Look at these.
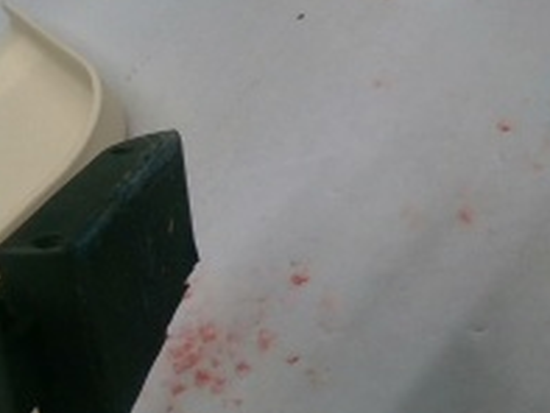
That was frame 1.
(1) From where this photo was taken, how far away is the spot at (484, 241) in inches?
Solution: 5.8 inches
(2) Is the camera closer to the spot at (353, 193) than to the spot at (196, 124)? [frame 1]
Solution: yes
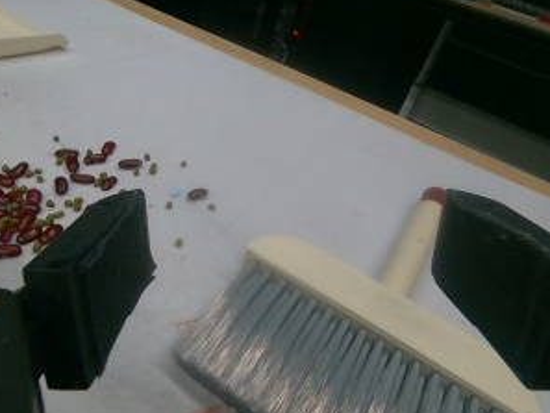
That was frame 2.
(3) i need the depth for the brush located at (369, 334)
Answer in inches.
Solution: 8.1 inches
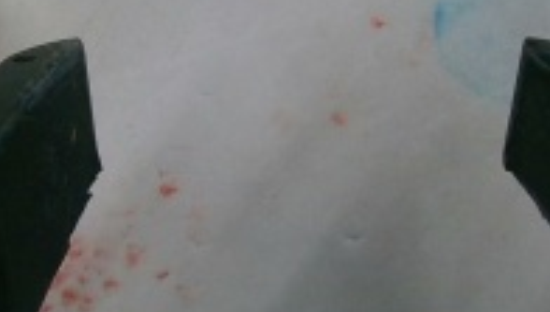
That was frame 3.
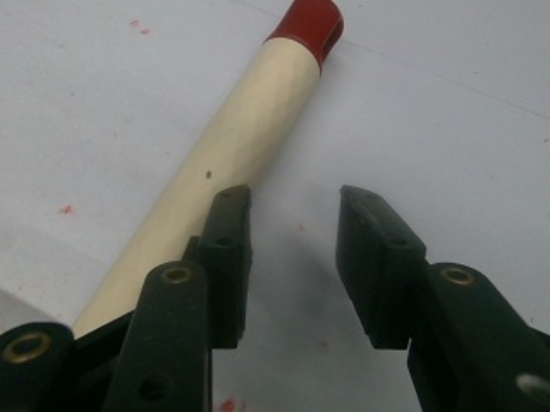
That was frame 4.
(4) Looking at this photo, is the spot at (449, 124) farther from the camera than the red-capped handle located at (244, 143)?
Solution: yes
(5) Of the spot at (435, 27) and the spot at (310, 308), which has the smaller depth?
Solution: the spot at (310, 308)
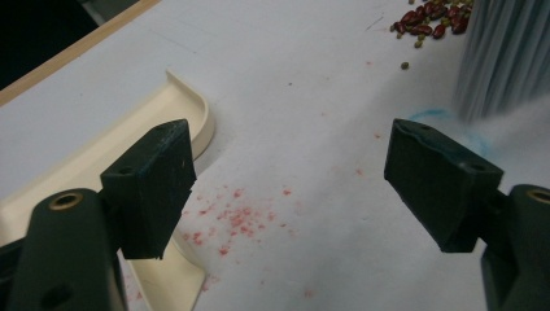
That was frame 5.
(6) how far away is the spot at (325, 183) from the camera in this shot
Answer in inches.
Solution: 6.8 inches
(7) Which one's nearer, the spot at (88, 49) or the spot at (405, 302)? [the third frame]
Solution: the spot at (405, 302)
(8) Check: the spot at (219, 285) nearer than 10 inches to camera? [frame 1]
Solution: yes
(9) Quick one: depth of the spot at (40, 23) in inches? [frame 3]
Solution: 7.4 inches
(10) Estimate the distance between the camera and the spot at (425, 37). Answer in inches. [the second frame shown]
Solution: 62.2 inches
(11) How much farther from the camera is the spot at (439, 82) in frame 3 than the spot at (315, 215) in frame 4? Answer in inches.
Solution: 0.9 inches
